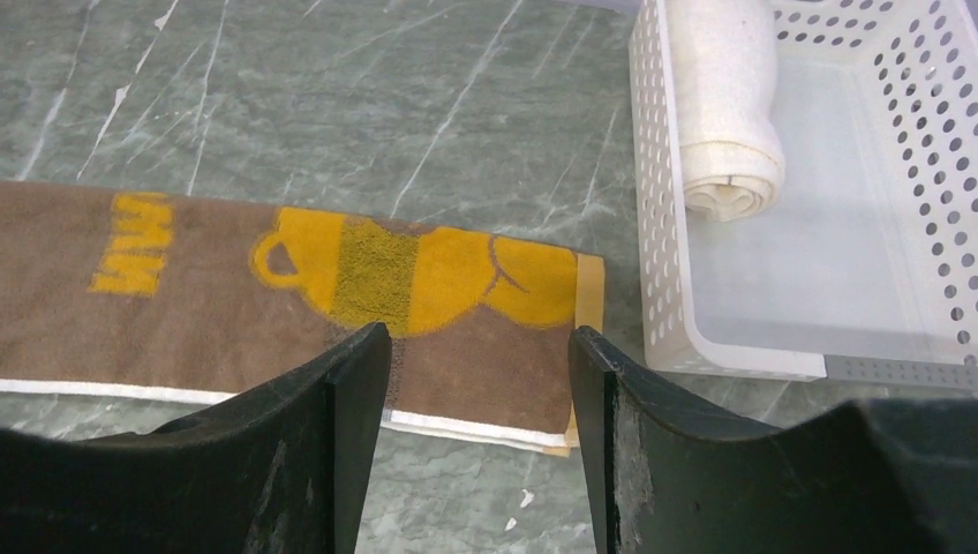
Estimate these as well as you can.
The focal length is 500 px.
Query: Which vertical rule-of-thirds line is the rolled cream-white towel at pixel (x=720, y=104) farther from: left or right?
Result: Left
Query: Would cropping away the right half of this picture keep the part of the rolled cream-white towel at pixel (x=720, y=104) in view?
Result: No
